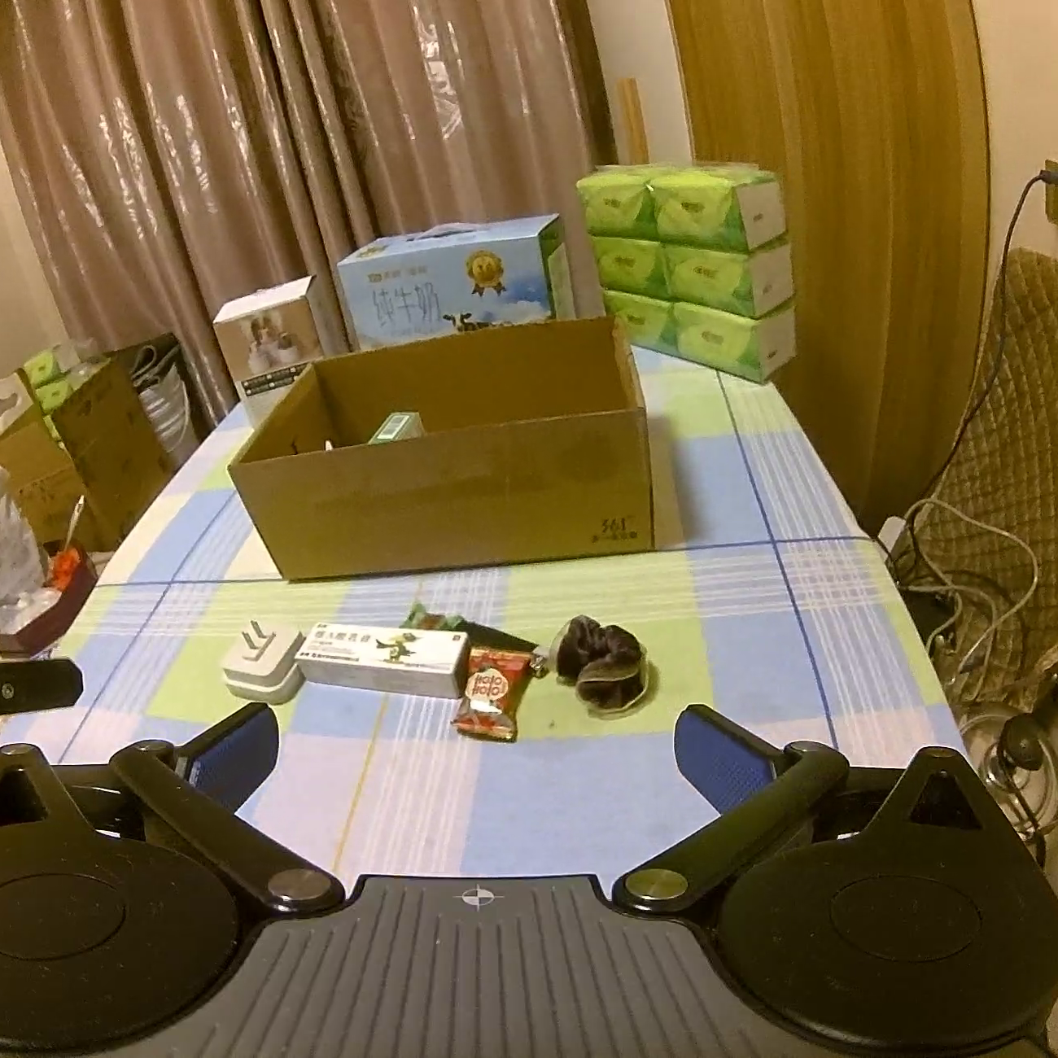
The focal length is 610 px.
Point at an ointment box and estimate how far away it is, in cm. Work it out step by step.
Position in the image: (345, 655)
Edges: (379, 690), (384, 627)
Span in the image = sqrt((384 - 379)^2 + (690 - 627)^2) = 63 px
Actual span ≈ 4.5 cm
Depth = focal length * actual span / span in the image = 610 * 4.5 / 63 = 43.6 cm
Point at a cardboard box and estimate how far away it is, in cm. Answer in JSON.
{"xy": [530, 465], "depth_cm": 43.6}
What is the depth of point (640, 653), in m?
0.363
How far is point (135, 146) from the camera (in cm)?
123.3
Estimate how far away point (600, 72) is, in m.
1.125
